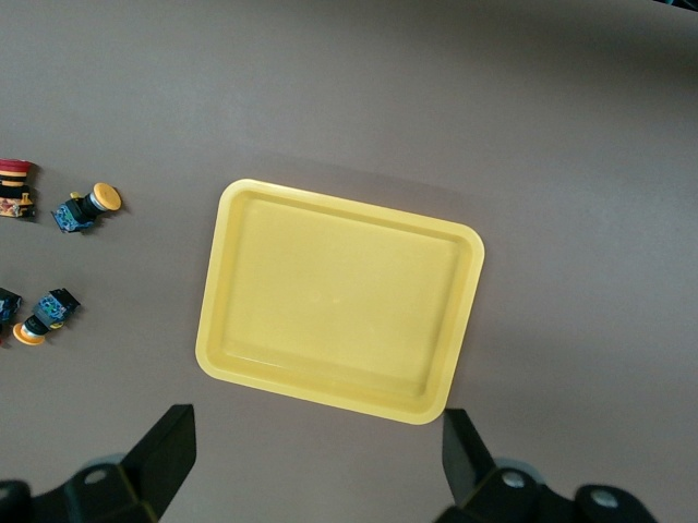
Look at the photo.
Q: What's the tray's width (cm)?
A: 33.0 centimetres
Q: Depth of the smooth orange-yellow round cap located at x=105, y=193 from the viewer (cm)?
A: 54.1 centimetres
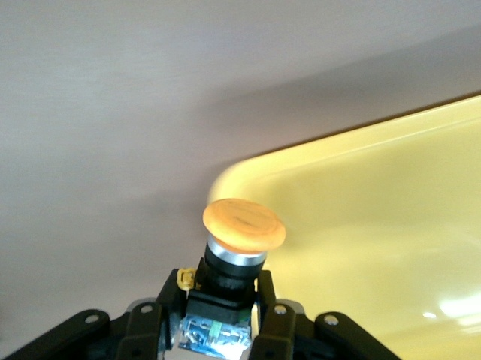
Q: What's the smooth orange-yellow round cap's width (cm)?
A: 3.6 centimetres
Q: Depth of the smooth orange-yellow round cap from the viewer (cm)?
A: 12.6 centimetres
